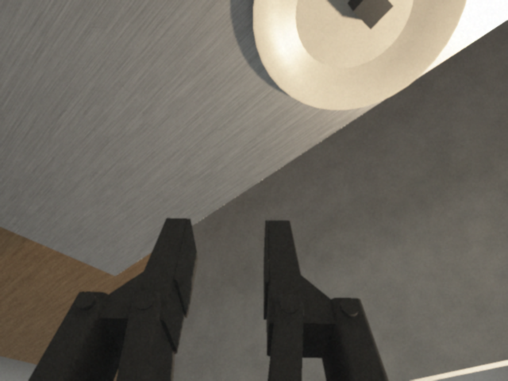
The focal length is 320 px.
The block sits 33.4 cm from the gripper's fingertips.
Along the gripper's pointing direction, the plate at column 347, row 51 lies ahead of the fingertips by 34.2 cm.
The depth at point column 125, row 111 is 46.2 cm.
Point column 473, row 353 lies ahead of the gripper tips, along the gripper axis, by 9.0 cm.
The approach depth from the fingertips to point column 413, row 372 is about 8.3 cm.
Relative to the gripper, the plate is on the right.
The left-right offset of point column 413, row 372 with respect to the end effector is 21.7 cm right.
